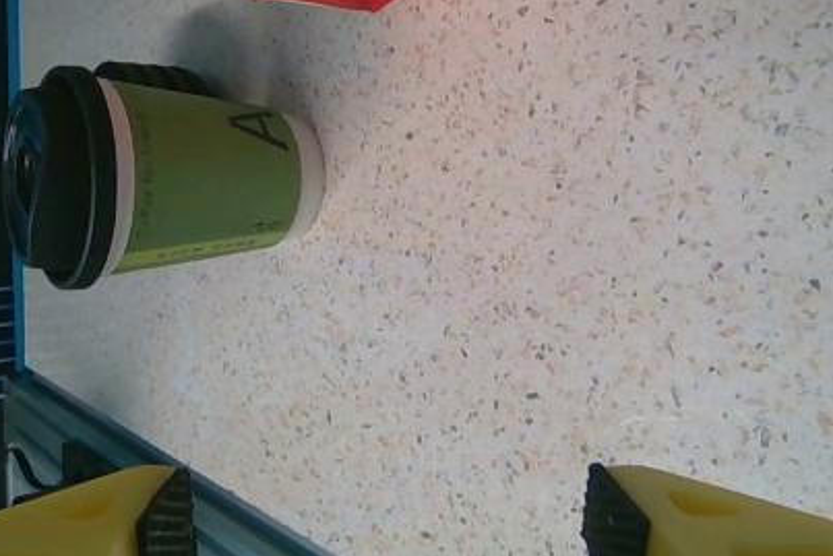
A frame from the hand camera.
Hand placement for shoving the dark green white-rimmed cup away from the gripper: right or left side of it, from the camera's view?
A: right B: left
A
In the camera image, with column numbers increasing leftward, does the black lid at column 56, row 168 have a smaller or larger column number than the gripper?
A: smaller B: larger
B
Which way should a virtual pan shift the view, left or right, so that the dark green white-rimmed cup drifts toward the edge?
A: left B: right
B
